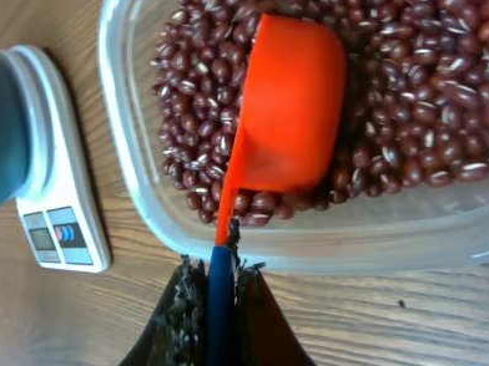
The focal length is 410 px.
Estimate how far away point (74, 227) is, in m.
0.350
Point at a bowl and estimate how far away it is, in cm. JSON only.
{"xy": [460, 224], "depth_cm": 8.6}
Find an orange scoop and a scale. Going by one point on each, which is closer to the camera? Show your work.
Orange scoop: pixel (293, 90), depth ≈ 12.1 cm
Scale: pixel (55, 204), depth ≈ 36.6 cm
Depths: 12.1 < 36.6
Closer to the camera: orange scoop
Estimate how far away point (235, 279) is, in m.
0.083
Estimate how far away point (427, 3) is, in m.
0.122
